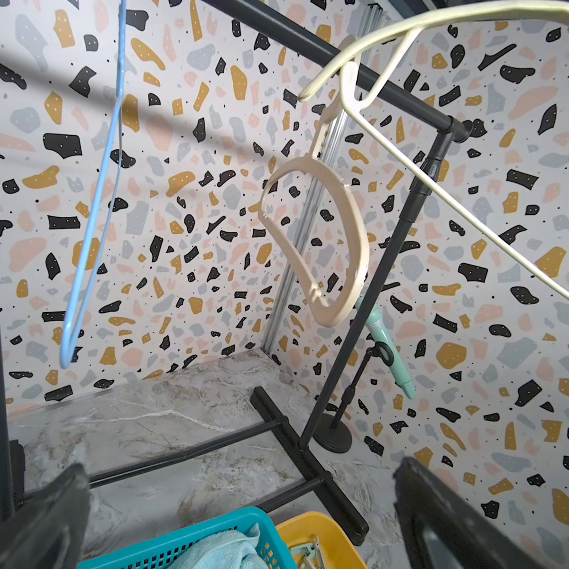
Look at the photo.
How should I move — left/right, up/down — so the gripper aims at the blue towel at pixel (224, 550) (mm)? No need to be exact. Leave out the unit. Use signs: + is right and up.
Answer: (-21, -406)
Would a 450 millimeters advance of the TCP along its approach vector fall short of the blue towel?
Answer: No.
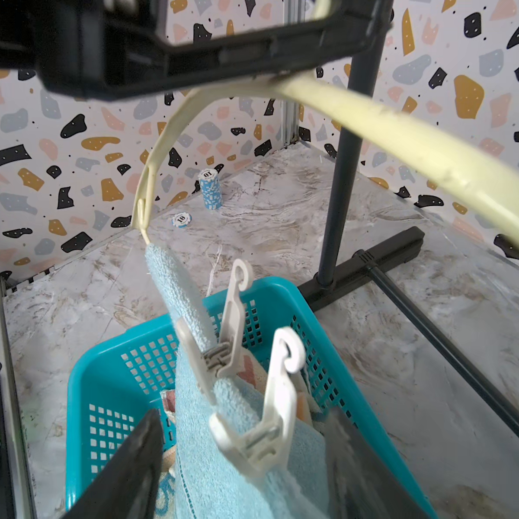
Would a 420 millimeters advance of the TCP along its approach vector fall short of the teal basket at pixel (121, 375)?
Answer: No.
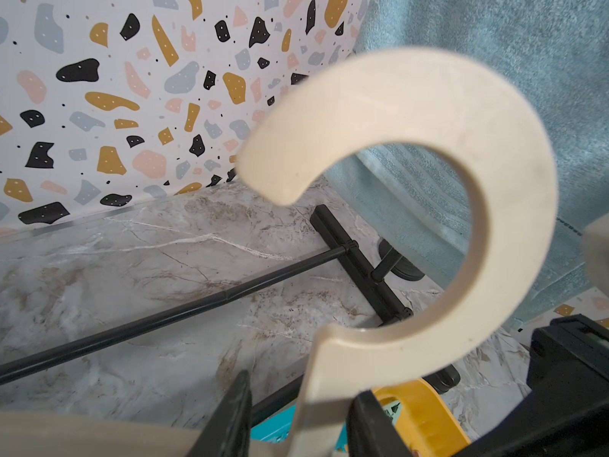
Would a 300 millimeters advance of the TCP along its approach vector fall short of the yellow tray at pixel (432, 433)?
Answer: No.
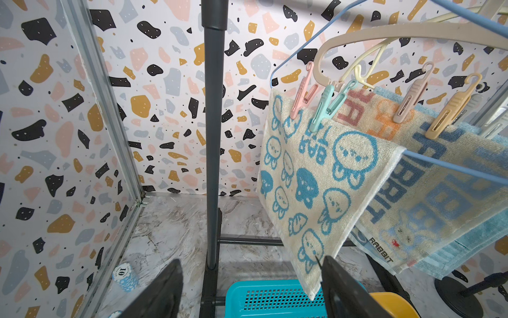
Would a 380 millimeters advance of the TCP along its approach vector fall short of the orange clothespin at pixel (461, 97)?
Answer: No.
